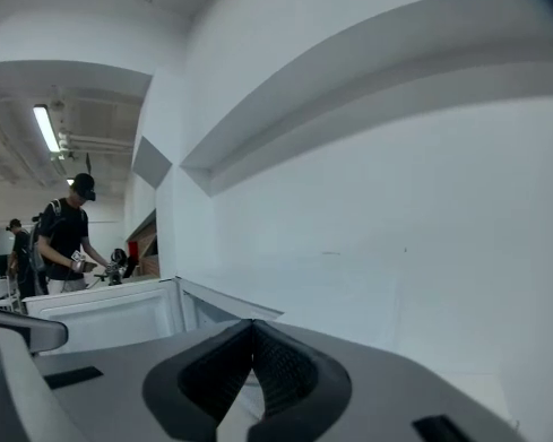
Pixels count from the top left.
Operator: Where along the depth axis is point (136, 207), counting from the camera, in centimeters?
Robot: ~199.6 cm
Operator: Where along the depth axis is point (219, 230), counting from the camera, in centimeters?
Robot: ~75.5 cm
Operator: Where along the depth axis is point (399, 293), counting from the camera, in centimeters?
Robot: ~32.0 cm
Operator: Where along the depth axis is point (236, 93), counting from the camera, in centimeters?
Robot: ~43.4 cm
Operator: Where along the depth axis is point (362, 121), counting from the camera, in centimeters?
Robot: ~38.3 cm
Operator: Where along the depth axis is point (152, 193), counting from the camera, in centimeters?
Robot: ~126.2 cm
